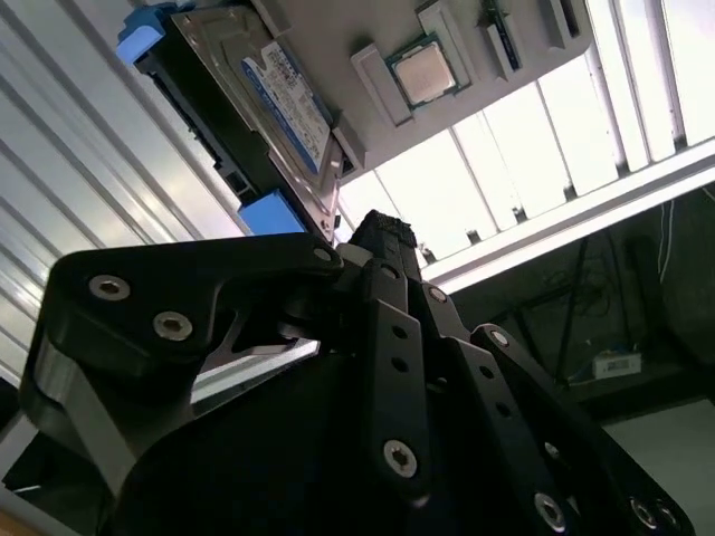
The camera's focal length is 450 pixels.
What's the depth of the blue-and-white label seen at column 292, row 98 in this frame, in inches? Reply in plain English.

I'd estimate 9.2 in.

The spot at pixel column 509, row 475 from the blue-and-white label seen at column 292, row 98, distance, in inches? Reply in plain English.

About 8.4 in, straight-line.

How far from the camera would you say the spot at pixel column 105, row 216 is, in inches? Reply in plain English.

Roughly 14.3 in from the viewpoint.

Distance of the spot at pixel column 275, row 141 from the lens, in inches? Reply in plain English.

The spot at pixel column 275, row 141 sits about 7.2 in away.

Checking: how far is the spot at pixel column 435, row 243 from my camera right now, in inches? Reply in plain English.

The spot at pixel column 435, row 243 sits about 14.6 in away.

